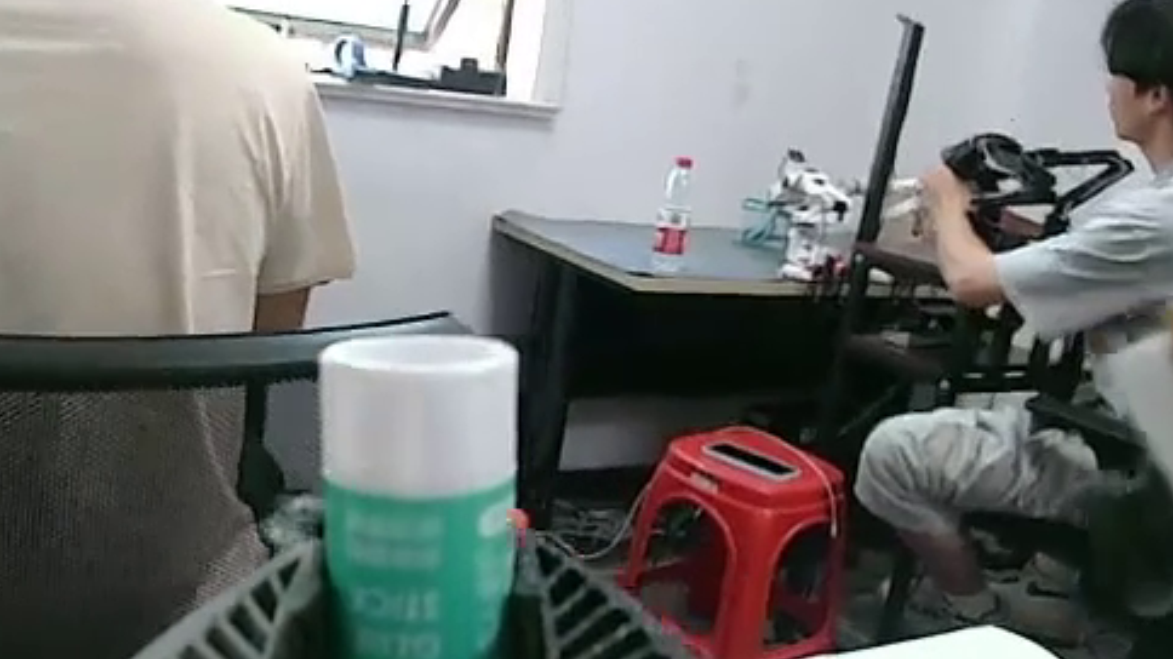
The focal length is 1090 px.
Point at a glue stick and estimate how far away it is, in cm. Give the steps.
Location: (418, 526)
Edges: (342, 634), (502, 634)
Apparent size = 502 - 342 = 160 px
Actual size ≈ 1.7 cm
Depth = focal length · actual size / apparent size = 1090 · 1.7 / 160 = 11.6 cm
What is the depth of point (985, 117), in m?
2.657
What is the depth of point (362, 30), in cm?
218.9
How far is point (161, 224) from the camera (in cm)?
67.1
